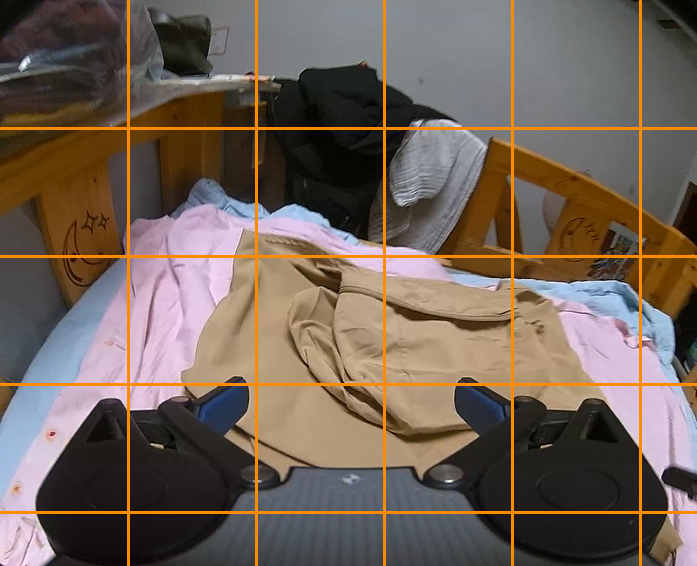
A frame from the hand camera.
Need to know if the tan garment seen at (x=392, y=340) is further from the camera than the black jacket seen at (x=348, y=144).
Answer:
no
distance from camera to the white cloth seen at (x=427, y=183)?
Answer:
around 87.9 cm
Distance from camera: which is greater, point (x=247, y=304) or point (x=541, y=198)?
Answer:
point (x=541, y=198)
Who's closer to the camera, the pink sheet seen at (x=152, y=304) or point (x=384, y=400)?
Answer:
point (x=384, y=400)
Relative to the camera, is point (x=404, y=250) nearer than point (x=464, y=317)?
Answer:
no
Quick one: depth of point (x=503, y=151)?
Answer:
around 46.8 cm
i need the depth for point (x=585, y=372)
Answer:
around 37.3 cm
